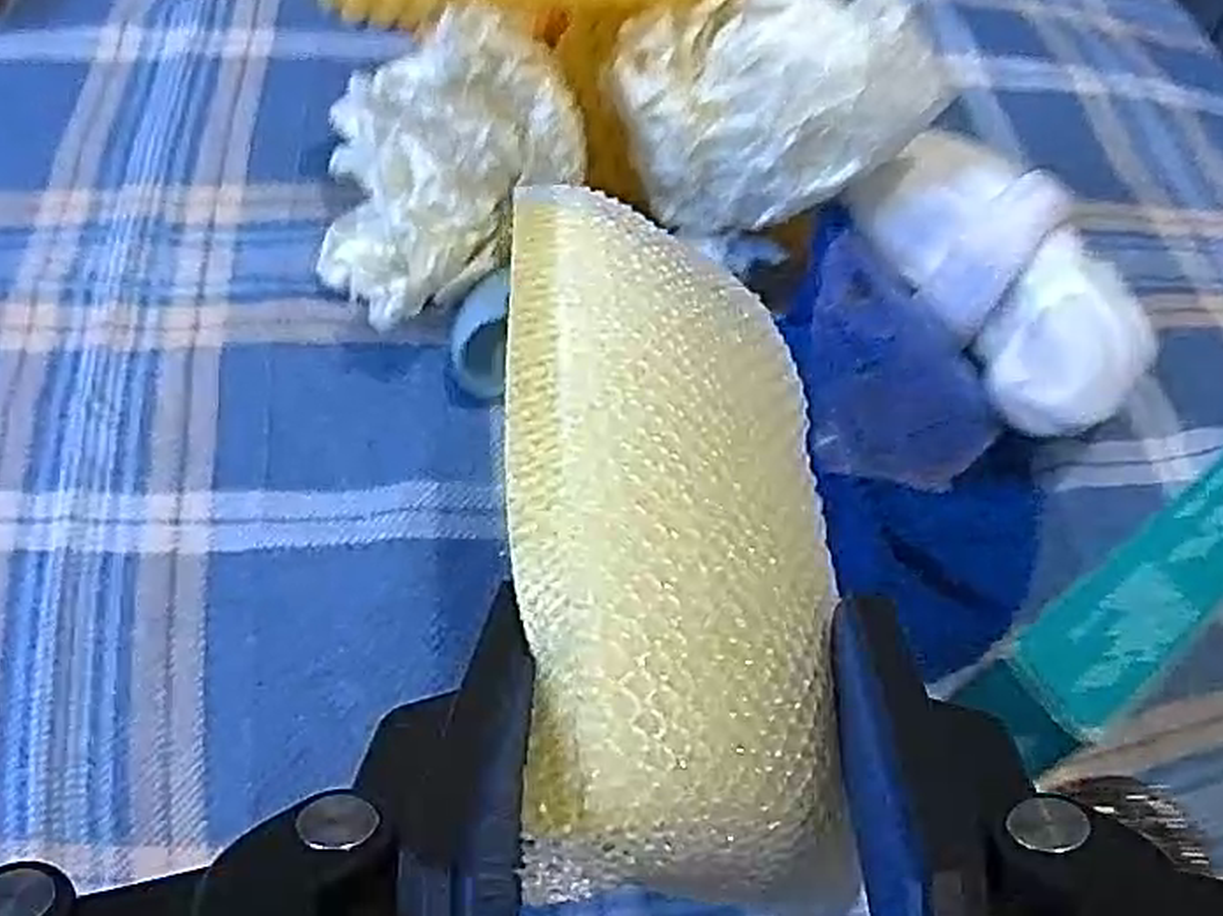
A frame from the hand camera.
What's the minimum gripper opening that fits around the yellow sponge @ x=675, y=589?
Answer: 3.5 cm wide.
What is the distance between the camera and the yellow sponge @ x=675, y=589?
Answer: Estimated at 11.0 cm.
